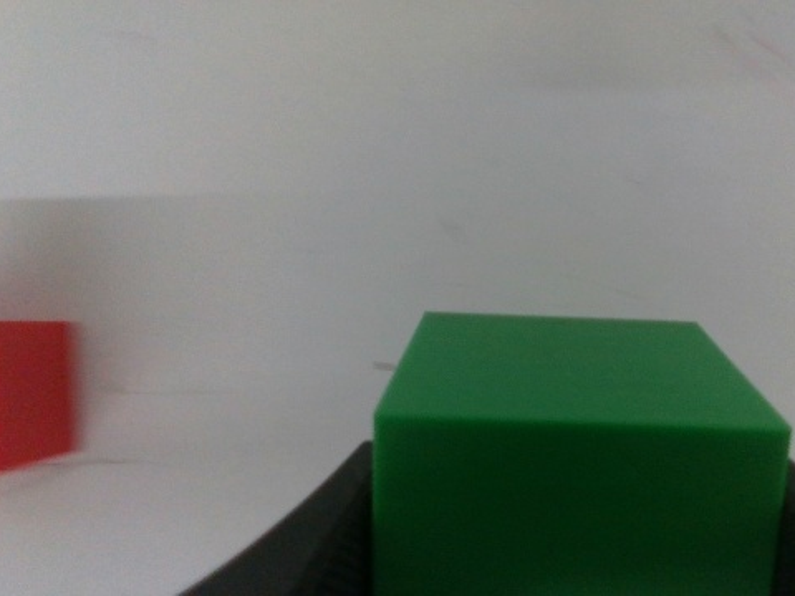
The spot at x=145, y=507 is 0 mm above the table.
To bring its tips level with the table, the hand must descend 166 mm.
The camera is 286 mm above the table.
